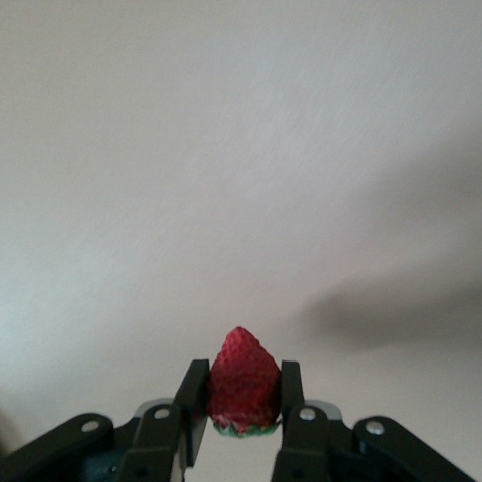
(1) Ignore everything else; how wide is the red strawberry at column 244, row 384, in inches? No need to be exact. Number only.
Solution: 1
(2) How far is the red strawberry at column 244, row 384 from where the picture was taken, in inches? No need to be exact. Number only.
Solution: 5
